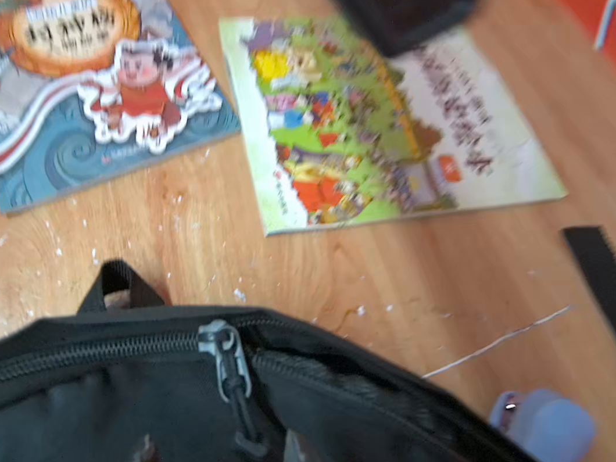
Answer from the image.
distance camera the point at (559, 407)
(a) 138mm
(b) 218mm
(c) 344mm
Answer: b
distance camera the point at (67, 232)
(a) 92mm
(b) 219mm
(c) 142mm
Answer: b
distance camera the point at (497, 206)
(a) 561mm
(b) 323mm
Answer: b
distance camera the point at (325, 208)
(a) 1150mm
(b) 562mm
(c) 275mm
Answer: c
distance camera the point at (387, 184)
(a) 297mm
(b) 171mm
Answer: a
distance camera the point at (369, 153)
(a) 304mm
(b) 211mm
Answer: a
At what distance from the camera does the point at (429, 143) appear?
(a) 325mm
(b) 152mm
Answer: a
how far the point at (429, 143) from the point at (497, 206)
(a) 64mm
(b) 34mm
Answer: a
